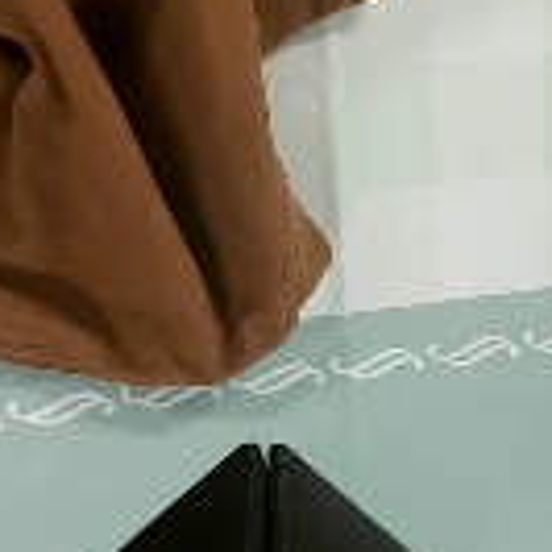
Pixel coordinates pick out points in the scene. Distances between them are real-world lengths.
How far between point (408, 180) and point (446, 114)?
0.024 m

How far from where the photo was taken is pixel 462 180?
325 millimetres

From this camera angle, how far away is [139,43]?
270 millimetres

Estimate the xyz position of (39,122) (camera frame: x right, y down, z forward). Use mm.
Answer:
(-66, -43, 281)

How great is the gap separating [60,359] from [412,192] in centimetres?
12.3

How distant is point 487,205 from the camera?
1.077 ft

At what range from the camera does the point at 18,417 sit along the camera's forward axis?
0.304 metres

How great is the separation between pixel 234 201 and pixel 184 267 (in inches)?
0.96

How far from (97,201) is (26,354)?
52 mm

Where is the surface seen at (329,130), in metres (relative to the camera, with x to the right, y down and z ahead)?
(0.017, -0.045, 0.314)

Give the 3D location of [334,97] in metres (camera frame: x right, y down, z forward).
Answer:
(0.018, -0.055, 0.312)

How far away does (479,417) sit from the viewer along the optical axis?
1.108ft

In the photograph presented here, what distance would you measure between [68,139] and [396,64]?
106mm

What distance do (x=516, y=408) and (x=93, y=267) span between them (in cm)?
15.3

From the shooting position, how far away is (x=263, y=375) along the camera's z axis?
32.0 centimetres

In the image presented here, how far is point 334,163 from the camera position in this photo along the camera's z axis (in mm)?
315

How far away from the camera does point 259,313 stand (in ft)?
0.967

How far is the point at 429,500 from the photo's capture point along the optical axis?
337mm
